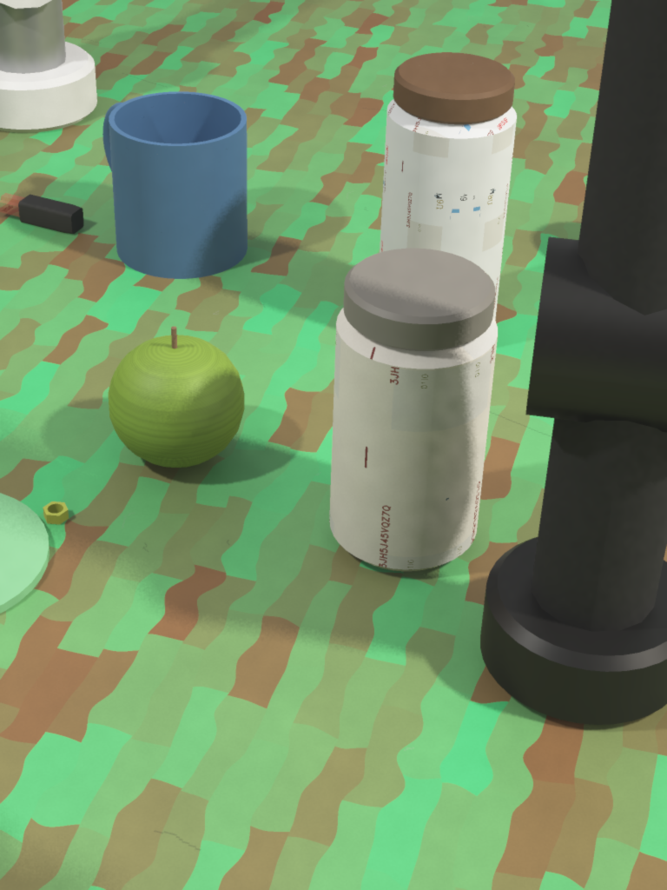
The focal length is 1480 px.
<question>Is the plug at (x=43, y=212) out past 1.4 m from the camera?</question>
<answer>no</answer>
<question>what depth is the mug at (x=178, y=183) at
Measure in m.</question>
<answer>roughly 0.793 m</answer>
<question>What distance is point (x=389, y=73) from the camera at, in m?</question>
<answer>roughly 1.089 m</answer>
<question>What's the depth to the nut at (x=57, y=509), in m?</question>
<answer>roughly 0.650 m</answer>
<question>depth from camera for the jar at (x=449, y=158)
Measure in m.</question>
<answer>roughly 0.702 m</answer>
